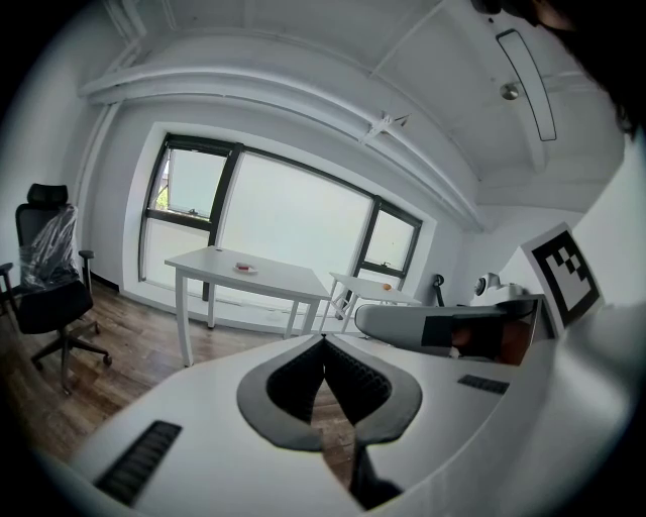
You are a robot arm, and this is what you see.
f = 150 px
**So how far away from us is the spot at pixel (323,255) in this picture (m)?**
1.79

**What distance separates the spot at pixel (377,188) from the camera (m)?**
1.54

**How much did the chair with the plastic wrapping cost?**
The photo can't show what the chair cost, so I can't tell.

**Camera distance of the white table seen at (285,276) (m)?**
0.94

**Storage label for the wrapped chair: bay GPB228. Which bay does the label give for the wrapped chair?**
The label says the wrapped chair goes in bay GPB228.

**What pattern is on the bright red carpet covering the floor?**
No red carpet; it's brown wood-look flooring.

**Which is the more faraway one, the spot at pixel (362,137) or the spot at pixel (325,212)?**
spot at pixel (325,212)

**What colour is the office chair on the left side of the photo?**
The office chair is black.

